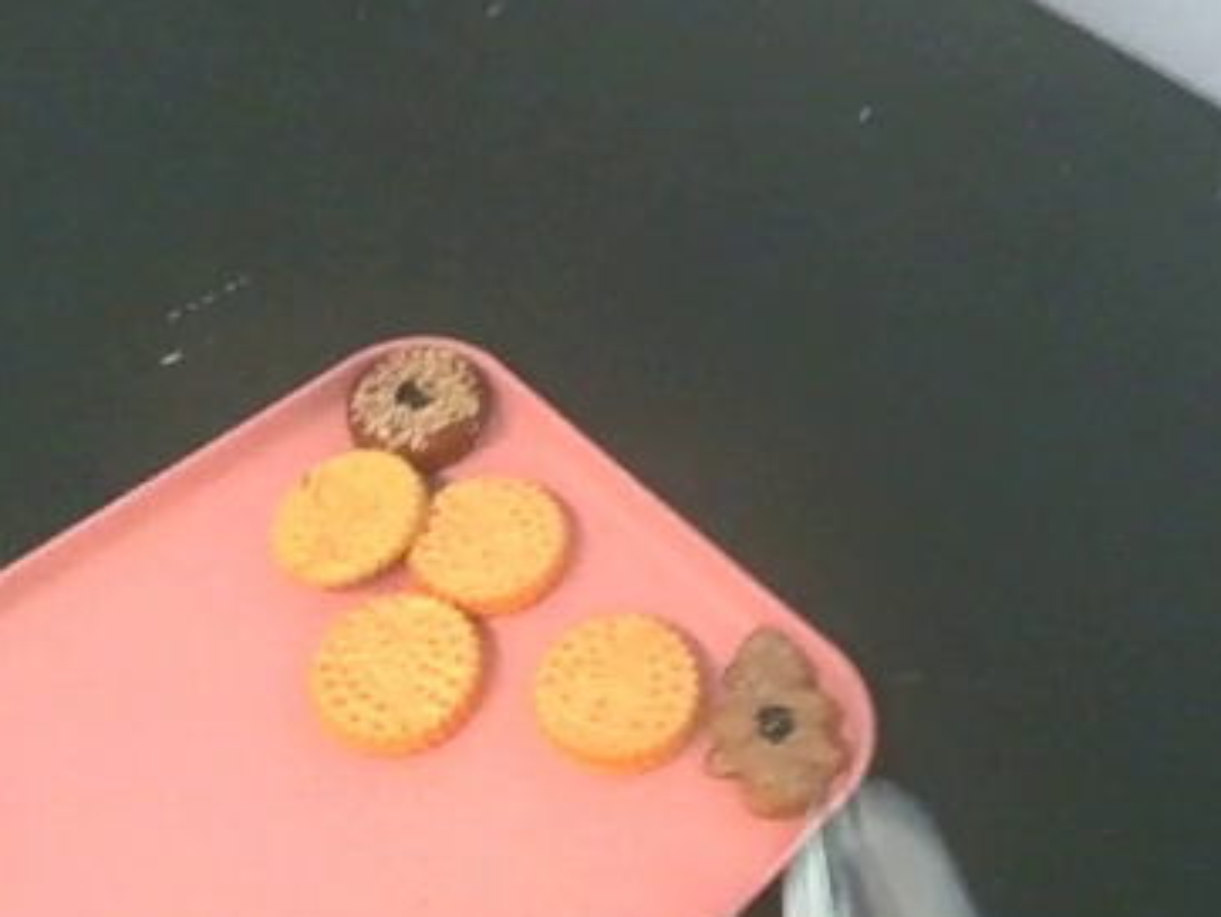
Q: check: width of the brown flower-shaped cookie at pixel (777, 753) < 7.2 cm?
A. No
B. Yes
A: B. Yes
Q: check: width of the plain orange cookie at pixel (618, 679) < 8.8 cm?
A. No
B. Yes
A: B. Yes
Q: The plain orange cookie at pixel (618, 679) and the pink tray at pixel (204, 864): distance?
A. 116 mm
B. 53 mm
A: A. 116 mm
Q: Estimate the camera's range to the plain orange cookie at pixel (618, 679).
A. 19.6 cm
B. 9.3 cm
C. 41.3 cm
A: C. 41.3 cm
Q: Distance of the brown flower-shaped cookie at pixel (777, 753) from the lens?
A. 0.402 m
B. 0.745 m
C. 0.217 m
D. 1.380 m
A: A. 0.402 m
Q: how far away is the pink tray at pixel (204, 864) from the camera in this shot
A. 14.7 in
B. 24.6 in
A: A. 14.7 in
